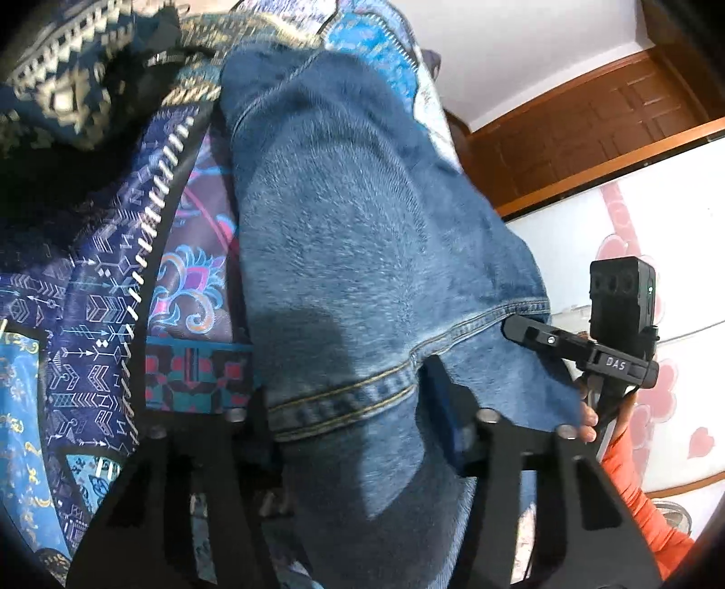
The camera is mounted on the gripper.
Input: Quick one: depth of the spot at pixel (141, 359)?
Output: Approx. 4 inches
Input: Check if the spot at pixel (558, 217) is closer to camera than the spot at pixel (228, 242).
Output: No
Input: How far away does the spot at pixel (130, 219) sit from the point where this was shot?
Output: Approx. 4 inches
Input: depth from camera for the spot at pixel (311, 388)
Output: Approx. 3 inches
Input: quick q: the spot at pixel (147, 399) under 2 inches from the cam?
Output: No
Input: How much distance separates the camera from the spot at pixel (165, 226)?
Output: Approx. 4 inches
